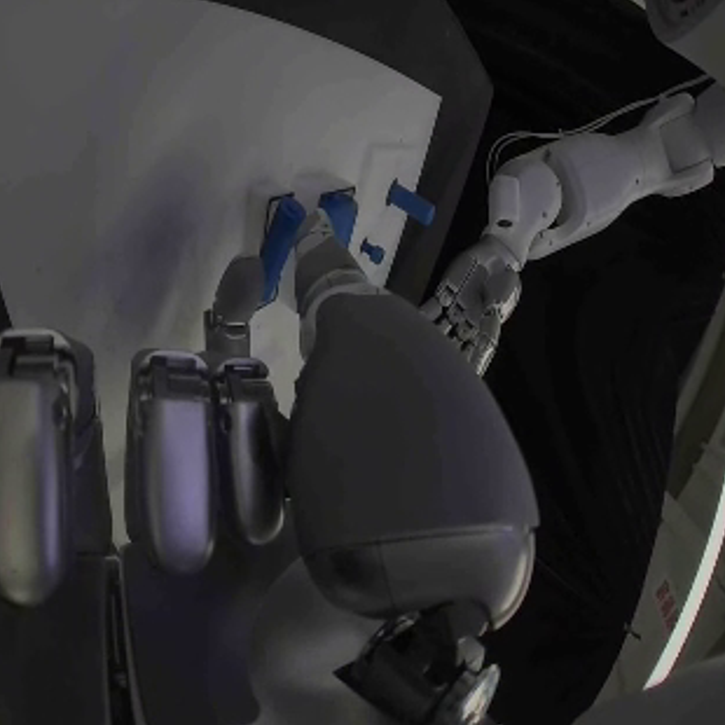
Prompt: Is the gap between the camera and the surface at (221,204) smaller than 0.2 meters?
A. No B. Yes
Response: B

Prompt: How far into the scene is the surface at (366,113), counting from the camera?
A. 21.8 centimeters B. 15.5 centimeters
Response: A

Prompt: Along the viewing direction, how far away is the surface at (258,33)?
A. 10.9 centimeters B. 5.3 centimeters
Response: A

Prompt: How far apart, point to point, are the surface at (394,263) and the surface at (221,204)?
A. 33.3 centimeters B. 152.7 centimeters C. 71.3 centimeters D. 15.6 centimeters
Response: A

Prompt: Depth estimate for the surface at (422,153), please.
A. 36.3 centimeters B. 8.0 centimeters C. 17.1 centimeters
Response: A

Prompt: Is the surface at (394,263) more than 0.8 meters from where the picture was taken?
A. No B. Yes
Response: A

